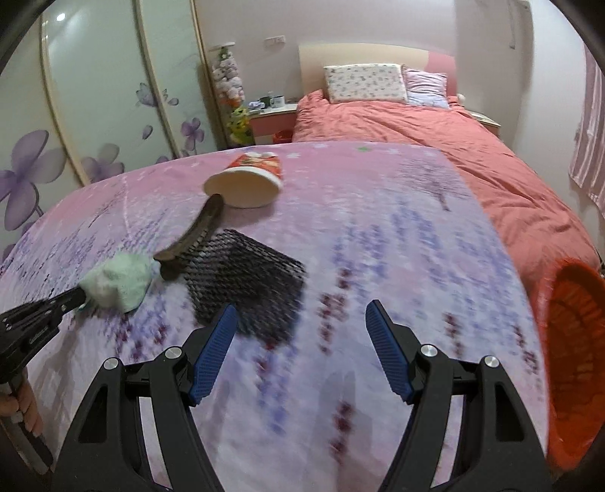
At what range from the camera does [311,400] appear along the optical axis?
0.392ft

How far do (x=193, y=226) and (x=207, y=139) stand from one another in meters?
2.06

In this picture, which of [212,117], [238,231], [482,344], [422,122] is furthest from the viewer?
[212,117]

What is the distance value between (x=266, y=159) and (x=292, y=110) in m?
1.71

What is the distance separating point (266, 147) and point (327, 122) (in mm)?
1016

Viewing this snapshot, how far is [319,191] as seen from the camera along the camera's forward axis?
0.27 meters

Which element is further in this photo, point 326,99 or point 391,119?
point 326,99

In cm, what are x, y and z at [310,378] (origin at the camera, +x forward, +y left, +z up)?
(13.0, -0.5, -8.3)

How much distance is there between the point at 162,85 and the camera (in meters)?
1.11

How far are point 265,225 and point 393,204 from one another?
140mm

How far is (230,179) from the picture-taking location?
23.9cm

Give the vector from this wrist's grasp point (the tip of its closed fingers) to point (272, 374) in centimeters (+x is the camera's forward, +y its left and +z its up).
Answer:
(0.5, 2.0, -4.6)

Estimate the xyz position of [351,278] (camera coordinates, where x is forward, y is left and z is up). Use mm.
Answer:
(181, -39, -25)

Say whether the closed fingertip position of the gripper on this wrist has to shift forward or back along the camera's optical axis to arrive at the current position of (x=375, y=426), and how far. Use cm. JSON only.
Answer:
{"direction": "back", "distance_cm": 2.7}

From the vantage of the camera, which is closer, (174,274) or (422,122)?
(174,274)

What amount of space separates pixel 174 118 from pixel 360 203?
1716mm

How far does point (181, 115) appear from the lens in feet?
4.64

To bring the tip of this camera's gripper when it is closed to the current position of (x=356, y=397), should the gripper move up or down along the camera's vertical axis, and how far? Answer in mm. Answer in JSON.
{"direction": "down", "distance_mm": 55}

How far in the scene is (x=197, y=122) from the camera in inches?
65.31

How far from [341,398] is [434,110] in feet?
6.66

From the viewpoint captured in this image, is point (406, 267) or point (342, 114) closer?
point (406, 267)

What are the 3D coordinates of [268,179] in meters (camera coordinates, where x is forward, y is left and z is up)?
(0.229, 0.034, 0.067)

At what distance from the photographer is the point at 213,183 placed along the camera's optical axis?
24.5 centimetres

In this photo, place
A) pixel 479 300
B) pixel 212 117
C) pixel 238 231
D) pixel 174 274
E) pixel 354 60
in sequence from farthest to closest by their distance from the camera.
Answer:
pixel 212 117
pixel 354 60
pixel 238 231
pixel 174 274
pixel 479 300

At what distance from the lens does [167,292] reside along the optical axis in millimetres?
188

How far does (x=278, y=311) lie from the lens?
6.56 inches

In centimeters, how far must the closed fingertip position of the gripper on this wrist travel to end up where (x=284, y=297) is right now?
4.7
